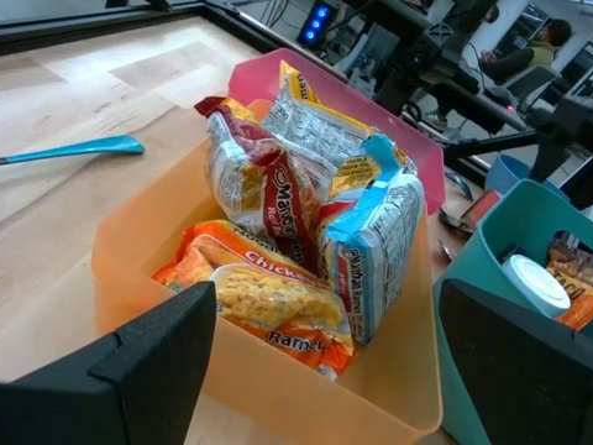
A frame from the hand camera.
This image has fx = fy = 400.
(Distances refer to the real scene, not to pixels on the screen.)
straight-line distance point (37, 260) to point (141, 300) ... 95 mm
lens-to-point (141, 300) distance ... 180 mm
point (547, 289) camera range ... 253 mm
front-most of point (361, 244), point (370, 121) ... point (361, 244)
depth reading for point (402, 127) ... 545 mm
